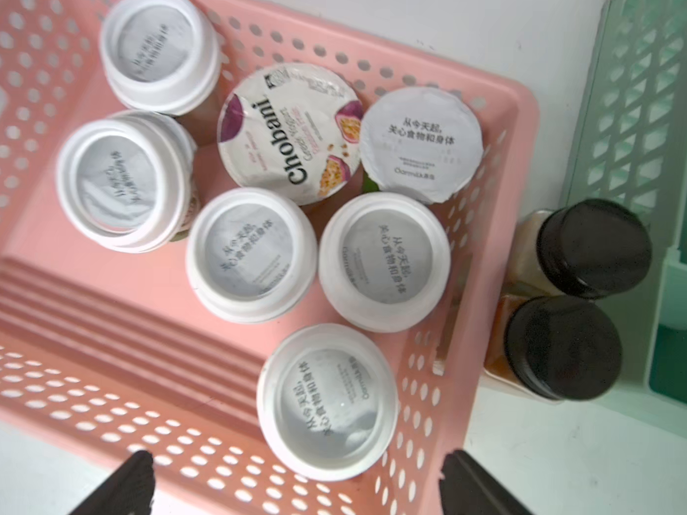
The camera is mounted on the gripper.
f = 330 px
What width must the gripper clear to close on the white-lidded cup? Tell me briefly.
Something like 6.7 cm.
